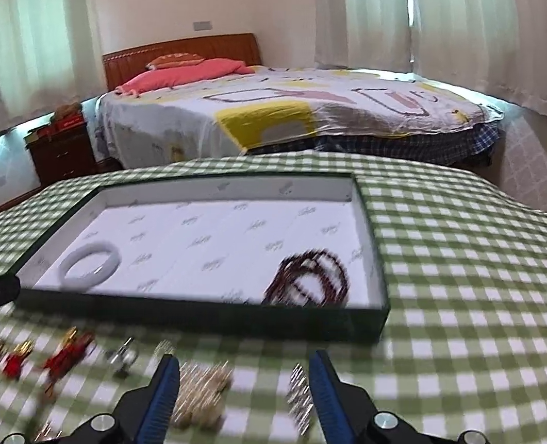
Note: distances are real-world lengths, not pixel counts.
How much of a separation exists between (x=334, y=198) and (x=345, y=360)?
0.21 metres

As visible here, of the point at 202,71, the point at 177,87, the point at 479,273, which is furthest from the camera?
the point at 202,71

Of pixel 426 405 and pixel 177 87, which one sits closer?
pixel 426 405

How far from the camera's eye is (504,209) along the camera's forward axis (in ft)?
1.18

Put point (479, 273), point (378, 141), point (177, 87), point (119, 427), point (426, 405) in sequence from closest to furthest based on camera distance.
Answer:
point (119, 427) → point (426, 405) → point (479, 273) → point (378, 141) → point (177, 87)

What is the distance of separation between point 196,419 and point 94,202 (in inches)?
13.21

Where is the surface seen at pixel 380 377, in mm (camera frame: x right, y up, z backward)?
(67, -90, -165)

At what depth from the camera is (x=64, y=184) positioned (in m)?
0.61

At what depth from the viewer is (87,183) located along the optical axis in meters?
0.50

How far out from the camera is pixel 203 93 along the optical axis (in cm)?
93.7

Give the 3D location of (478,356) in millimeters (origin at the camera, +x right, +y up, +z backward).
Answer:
(144, -83, -170)

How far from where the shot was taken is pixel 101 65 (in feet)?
6.30

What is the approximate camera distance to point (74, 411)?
0.14 metres

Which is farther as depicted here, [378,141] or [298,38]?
[298,38]

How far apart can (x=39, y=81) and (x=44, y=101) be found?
170 mm

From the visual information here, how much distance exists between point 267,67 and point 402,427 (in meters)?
3.02

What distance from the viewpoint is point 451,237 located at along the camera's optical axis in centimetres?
29.8

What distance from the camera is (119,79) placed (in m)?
2.09

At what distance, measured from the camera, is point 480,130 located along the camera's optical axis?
44.56 inches

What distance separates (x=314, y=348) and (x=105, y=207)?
0.35 meters

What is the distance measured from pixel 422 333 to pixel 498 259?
15.4cm

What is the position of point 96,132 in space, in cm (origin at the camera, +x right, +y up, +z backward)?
(-132.0, 75.7, -210.4)

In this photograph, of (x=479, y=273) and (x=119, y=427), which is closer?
(x=119, y=427)
